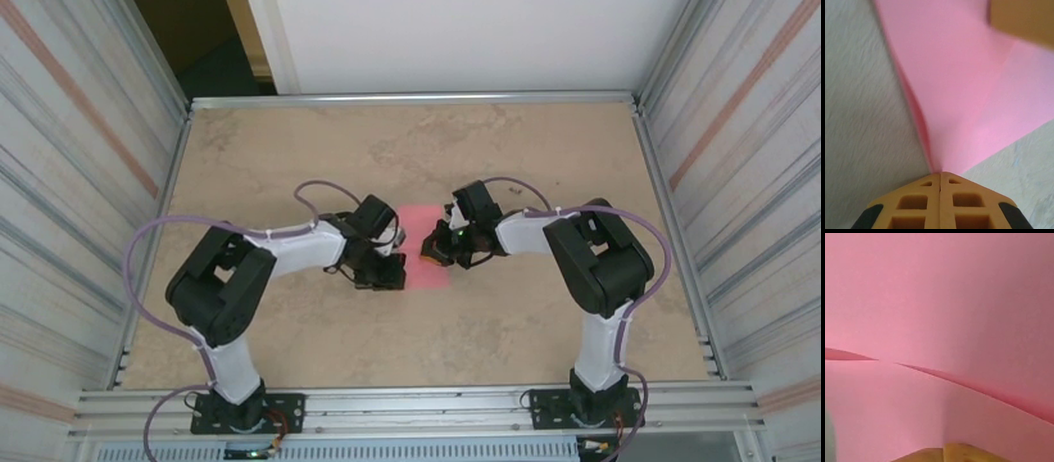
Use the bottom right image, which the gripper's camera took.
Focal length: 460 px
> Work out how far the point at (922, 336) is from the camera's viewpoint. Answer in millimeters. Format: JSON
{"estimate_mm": 86}
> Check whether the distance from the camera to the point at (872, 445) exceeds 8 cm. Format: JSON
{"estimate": true}
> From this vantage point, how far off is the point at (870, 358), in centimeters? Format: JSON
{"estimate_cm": 10.5}
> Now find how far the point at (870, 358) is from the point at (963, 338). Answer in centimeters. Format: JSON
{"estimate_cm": 3.4}
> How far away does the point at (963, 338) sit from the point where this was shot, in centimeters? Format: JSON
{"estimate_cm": 7.8}
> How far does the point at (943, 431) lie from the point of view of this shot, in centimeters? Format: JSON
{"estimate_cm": 9.3}
